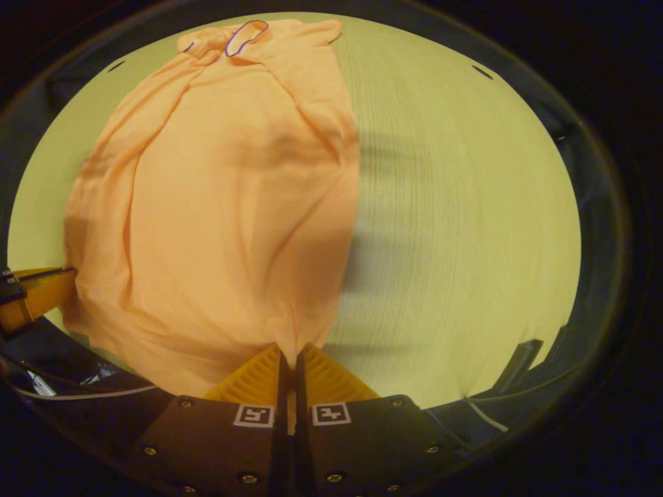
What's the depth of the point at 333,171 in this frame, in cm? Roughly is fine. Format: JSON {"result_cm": 13}
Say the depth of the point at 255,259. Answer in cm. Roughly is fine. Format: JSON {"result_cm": 12}
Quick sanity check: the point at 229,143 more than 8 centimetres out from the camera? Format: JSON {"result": true}
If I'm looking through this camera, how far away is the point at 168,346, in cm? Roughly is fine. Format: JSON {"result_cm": 12}
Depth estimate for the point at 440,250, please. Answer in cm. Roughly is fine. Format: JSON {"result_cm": 14}
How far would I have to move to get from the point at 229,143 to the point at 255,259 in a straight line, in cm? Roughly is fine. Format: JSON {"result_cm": 9}
